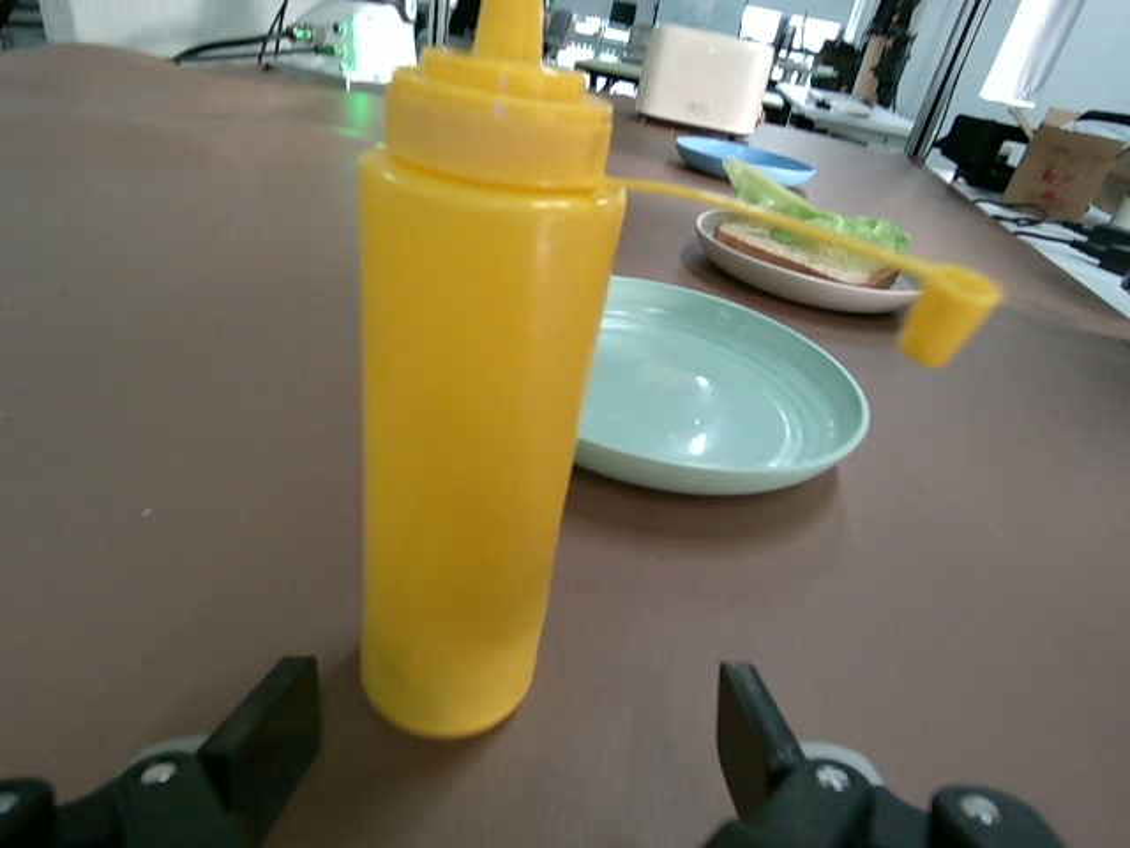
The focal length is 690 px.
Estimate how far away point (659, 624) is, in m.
0.22
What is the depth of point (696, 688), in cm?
19.9
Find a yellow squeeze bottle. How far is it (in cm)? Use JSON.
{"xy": [491, 212], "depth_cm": 10.3}
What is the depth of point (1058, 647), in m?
0.24
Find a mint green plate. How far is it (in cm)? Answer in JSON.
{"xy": [712, 398], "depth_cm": 34.4}
